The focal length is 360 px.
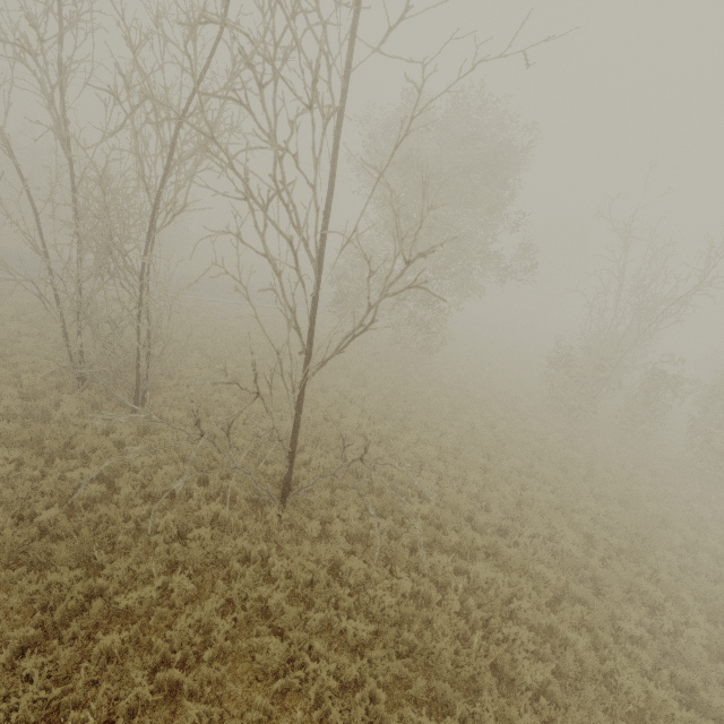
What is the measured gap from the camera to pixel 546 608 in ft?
25.9

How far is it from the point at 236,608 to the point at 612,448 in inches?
676

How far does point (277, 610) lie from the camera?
263 inches

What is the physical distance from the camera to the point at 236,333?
19000 mm

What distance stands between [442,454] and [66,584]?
10.2 m

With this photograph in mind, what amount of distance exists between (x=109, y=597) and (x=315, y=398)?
8769 mm

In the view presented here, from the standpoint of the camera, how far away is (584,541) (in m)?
10.5

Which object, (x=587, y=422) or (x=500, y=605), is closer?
(x=500, y=605)

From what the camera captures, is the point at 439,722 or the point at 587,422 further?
the point at 587,422

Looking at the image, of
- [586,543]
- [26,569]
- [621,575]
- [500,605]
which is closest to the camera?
[26,569]

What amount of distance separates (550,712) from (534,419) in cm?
1299

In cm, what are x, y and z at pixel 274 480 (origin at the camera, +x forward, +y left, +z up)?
(988, 239, -323)

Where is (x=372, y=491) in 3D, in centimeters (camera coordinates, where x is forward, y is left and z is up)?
(1059, -31, -379)

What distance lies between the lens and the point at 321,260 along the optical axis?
23.4ft

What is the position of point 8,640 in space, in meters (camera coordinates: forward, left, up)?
(5.21, 5.09, -4.02)

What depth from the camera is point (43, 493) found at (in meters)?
7.96

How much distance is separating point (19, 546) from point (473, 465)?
37.7 ft

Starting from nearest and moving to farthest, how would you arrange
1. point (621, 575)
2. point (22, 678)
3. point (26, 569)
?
point (22, 678) → point (26, 569) → point (621, 575)

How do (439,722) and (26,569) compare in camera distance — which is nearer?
(439,722)

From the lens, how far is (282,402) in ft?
45.3
